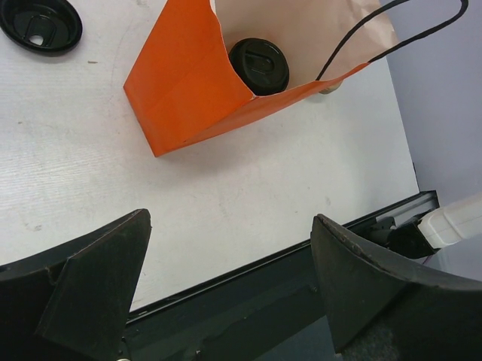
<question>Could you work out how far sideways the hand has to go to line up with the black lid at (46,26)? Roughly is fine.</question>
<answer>25 cm left.</answer>
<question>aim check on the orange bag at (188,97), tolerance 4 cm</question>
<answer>No.</answer>
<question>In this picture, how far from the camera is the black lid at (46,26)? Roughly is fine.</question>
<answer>38 cm.</answer>
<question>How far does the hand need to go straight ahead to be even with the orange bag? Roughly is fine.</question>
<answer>16 cm.</answer>
